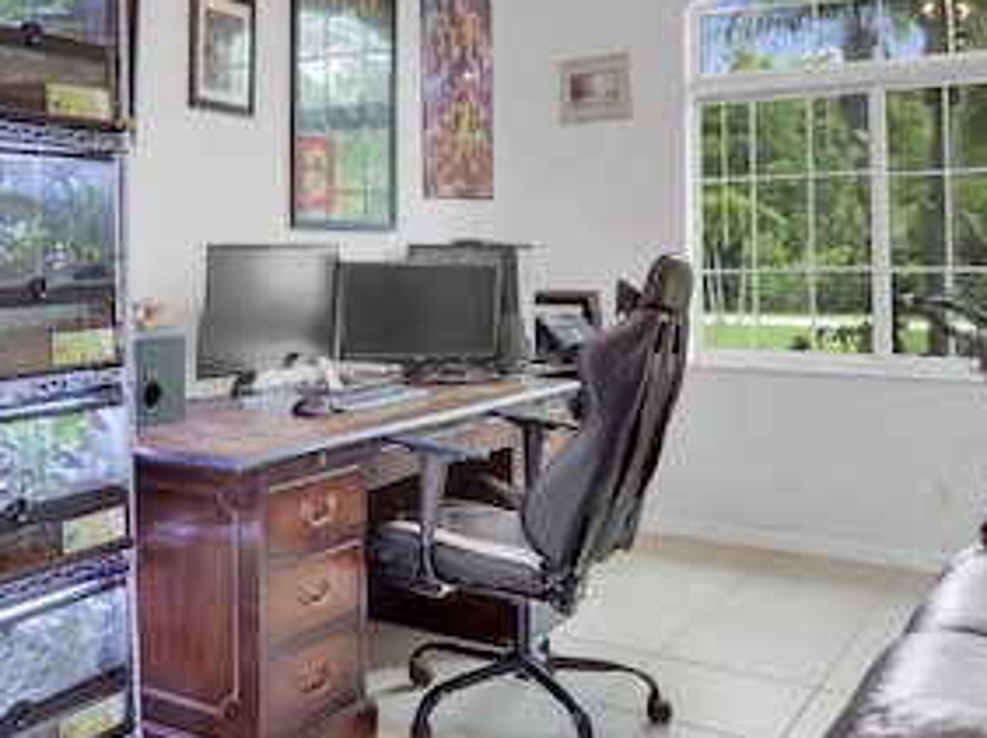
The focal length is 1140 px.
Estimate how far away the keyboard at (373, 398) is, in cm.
336.2
